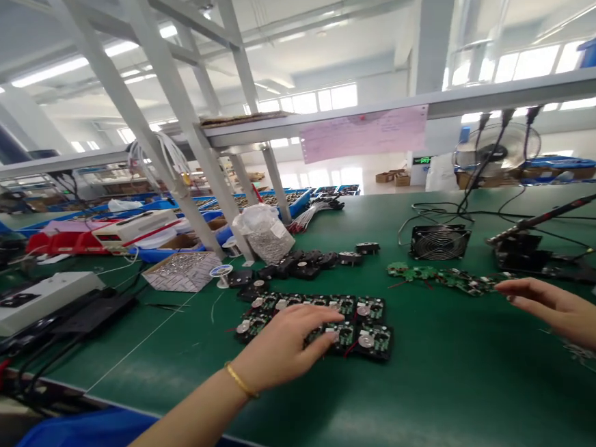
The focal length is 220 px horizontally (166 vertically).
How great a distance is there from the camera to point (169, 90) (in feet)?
1.505

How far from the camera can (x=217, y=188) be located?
1.834ft

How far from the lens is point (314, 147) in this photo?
0.432 m

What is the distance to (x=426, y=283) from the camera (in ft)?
1.526

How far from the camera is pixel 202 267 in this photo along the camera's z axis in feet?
2.004

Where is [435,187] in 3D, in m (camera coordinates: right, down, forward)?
(1.915, -0.663, 2.905)

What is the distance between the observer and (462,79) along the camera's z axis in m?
0.344

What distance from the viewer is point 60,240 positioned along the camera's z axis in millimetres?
1045

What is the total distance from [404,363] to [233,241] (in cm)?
60.1

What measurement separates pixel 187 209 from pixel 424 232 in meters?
0.636

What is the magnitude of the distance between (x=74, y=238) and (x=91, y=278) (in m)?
0.510

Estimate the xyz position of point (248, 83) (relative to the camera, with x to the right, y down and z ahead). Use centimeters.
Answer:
(-14.7, -56.6, 69.3)

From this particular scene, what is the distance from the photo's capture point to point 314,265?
1.908 ft

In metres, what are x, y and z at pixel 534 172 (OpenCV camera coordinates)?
(3.239, -0.931, 2.749)

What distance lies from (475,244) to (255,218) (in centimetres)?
65.9

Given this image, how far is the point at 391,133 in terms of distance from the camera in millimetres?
394
